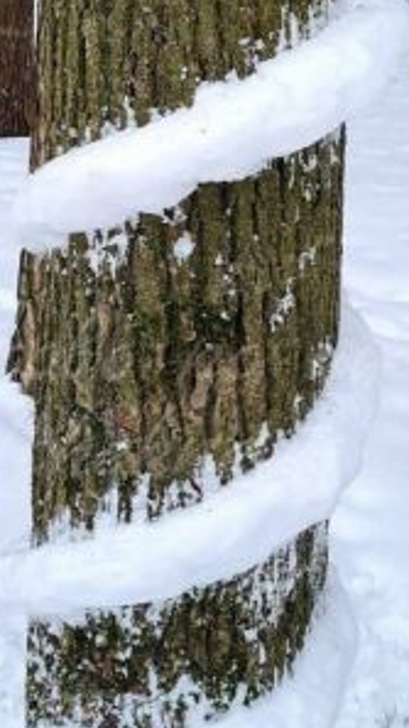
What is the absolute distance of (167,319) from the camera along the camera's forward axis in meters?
1.16

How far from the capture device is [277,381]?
1208 millimetres

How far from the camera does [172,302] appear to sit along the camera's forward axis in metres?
1.16

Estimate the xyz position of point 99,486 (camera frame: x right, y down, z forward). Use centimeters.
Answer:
(-12, 13, 123)

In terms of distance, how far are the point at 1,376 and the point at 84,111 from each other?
255 cm

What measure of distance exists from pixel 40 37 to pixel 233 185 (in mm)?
313

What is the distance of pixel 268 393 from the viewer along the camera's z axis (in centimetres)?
120

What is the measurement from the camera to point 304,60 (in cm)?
106

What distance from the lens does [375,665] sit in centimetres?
253

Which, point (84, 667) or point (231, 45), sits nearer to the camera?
point (231, 45)

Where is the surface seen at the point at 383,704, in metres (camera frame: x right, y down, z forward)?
(0.38, 0.72, 2.44)

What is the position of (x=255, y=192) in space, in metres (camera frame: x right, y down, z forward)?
(0.05, -0.18, 1.13)

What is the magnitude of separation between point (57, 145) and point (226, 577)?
50 centimetres

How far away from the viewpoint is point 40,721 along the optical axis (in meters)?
1.36

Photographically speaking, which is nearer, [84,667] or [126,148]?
[126,148]

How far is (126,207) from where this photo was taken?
3.55 feet

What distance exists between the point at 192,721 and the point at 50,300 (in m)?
0.50

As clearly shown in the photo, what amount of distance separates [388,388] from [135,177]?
107 inches

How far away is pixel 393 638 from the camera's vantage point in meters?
2.58

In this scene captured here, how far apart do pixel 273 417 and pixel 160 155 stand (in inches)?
13.0
